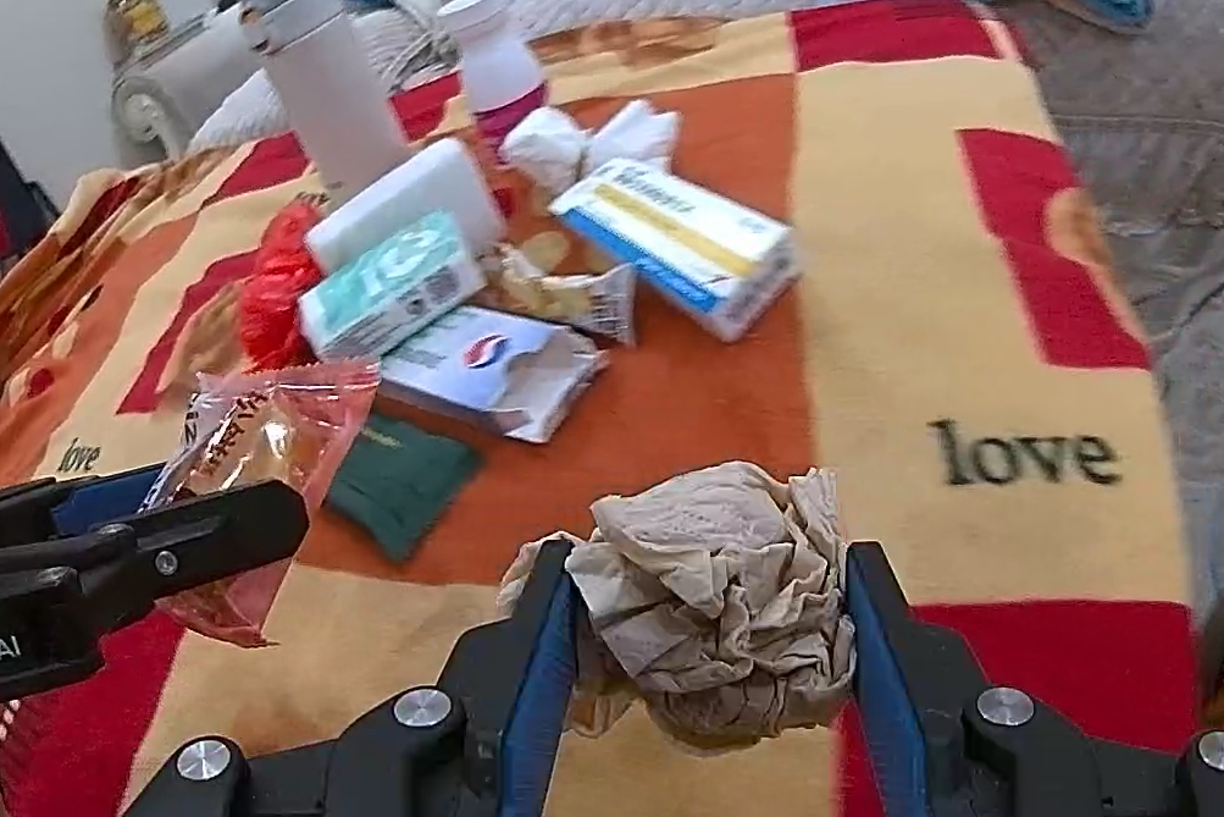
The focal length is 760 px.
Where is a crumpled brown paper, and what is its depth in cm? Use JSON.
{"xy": [721, 613], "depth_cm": 10.3}
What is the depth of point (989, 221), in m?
0.288
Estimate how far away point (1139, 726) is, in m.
0.149
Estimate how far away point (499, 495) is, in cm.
25.3
